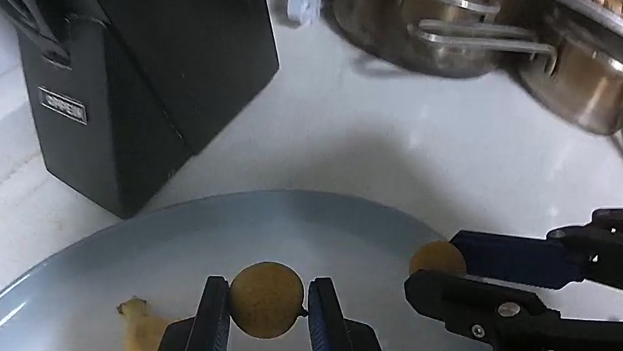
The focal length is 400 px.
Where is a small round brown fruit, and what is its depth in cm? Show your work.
Pixel: (264, 290)
Endpoints: (266, 262), (266, 338)
Span in the image = 338 - 262 = 76 px
Physical span ~ 2.2 cm
Distance from the camera = focal length * physical span / span in the image = 400 * 2.2 / 76 = 11.6 cm
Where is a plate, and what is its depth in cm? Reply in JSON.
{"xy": [75, 347], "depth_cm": 16.7}
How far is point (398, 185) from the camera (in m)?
0.251
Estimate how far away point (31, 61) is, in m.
0.182
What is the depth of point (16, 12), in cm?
14.7
